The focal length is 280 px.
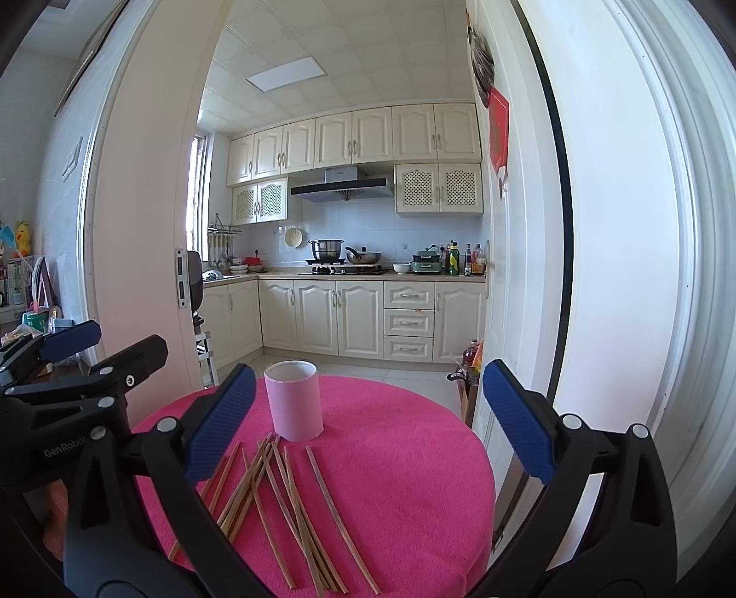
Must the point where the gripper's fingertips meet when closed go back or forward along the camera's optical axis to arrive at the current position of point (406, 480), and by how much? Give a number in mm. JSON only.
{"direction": "forward", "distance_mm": 161}

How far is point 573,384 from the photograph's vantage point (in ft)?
1.113

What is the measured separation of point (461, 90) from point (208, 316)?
8.840ft

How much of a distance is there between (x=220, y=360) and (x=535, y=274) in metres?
2.265

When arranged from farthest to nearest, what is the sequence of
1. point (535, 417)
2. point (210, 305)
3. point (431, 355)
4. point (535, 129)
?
1. point (431, 355)
2. point (210, 305)
3. point (535, 129)
4. point (535, 417)

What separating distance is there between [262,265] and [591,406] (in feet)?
10.533

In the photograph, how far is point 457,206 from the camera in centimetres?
225.4

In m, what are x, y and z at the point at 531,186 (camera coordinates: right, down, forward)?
(0.312, -0.187, 0.460)

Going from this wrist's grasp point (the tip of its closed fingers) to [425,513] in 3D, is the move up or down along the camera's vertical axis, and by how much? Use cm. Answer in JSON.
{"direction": "down", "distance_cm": 21.8}

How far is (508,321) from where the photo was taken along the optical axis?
0.730 metres

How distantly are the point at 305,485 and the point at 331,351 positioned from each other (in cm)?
221.8

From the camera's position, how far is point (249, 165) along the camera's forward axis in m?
2.628

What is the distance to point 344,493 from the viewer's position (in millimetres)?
270

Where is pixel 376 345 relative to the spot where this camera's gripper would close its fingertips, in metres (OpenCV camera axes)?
(0.057, 0.480, 2.200)

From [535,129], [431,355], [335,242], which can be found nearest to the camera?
[535,129]

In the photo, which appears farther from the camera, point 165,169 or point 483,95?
point 483,95

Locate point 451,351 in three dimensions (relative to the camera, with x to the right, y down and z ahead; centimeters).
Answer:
(65.8, 54.8, 215.9)

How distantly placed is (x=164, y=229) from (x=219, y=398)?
2.020 feet

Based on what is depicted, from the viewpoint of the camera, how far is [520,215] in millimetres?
592

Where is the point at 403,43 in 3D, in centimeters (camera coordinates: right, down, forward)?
(21.2, -151.4, 130.2)

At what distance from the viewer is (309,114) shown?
235.2 centimetres

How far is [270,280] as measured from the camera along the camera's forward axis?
2.513 metres

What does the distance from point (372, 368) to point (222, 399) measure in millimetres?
2340

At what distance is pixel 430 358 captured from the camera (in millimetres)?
2215

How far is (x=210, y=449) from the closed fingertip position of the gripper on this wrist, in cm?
8.2

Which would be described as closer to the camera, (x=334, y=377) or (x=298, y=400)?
(x=298, y=400)

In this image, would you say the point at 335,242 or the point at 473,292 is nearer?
the point at 473,292
